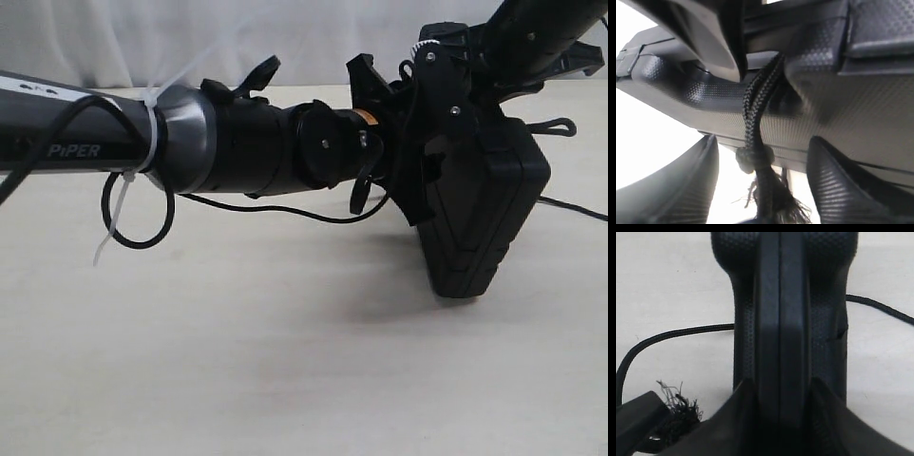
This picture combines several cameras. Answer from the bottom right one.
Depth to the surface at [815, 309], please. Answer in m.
0.134 m
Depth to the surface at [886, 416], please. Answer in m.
0.303 m
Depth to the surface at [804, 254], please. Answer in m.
0.106 m
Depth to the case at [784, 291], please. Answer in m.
0.104 m
